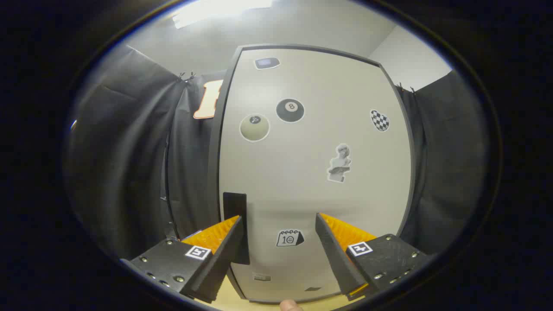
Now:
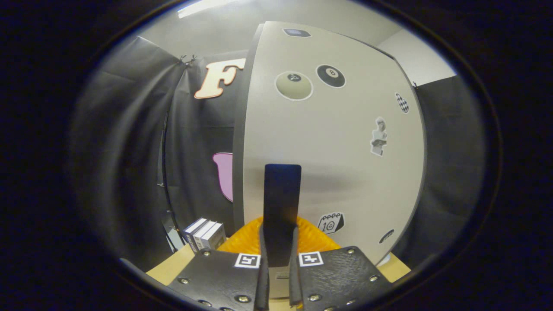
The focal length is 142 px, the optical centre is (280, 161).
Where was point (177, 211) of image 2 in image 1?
[179, 223]
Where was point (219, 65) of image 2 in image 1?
[215, 84]
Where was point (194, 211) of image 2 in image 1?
[194, 224]
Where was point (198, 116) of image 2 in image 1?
[198, 135]
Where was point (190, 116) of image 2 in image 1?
[190, 135]
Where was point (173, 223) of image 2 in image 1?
[175, 234]
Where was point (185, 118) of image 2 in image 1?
[186, 137]
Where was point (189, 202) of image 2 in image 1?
[190, 215]
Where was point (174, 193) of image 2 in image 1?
[176, 206]
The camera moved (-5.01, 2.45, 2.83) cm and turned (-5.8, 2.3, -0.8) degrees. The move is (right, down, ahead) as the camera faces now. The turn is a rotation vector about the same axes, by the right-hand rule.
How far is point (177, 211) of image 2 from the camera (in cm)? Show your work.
Match in image 1: (179, 223)
Lens distortion: too large to triangulate
Estimated depth ~ 48.3 cm
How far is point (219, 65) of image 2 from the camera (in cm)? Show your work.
Match in image 1: (215, 84)
Lens distortion: too large to triangulate
Estimated depth ~ 43.3 cm
